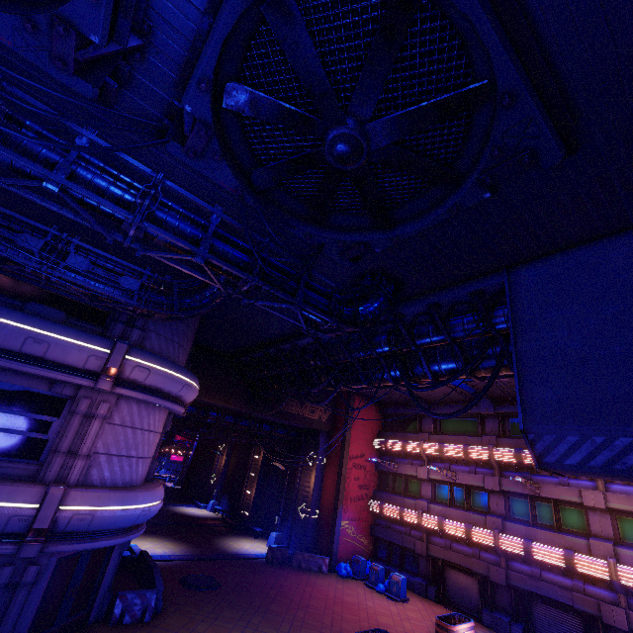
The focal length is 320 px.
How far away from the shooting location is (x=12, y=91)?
5047mm

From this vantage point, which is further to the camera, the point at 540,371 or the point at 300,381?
the point at 300,381

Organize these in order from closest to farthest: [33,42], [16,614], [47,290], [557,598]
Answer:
[33,42], [16,614], [47,290], [557,598]

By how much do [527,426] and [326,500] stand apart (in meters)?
21.5

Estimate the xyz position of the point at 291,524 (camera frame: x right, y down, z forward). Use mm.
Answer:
(-2040, 16836, 25594)

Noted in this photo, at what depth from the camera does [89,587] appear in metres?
11.5

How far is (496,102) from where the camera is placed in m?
4.69

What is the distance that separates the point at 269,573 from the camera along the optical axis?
1986cm

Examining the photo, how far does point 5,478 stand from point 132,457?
3.47 m

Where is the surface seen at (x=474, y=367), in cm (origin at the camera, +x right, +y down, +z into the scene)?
(575, 186, 1153)

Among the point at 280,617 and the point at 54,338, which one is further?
the point at 280,617

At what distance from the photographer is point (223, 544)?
2402cm

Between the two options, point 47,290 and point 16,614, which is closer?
point 16,614

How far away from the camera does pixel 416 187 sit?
6.61m

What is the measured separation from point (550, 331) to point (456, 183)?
4625mm

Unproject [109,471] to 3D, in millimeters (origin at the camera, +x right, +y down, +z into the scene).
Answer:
(-7345, 5487, 11219)

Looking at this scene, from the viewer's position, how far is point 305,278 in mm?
8070

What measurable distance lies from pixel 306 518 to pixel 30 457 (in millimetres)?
20096

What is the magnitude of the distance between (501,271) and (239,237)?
812cm

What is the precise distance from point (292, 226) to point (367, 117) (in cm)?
287

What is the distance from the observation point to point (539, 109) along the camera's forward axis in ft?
14.5

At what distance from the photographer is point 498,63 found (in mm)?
3996

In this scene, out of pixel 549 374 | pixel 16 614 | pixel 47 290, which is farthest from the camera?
pixel 47 290
